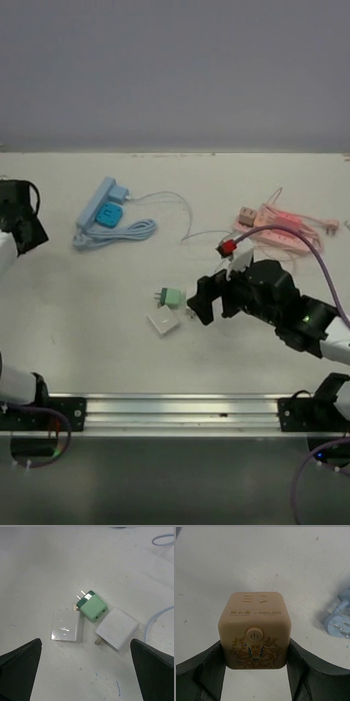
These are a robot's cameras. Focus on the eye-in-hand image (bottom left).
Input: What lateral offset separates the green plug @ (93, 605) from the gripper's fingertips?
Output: Right 12mm.
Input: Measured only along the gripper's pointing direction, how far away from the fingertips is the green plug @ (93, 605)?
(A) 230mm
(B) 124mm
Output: B
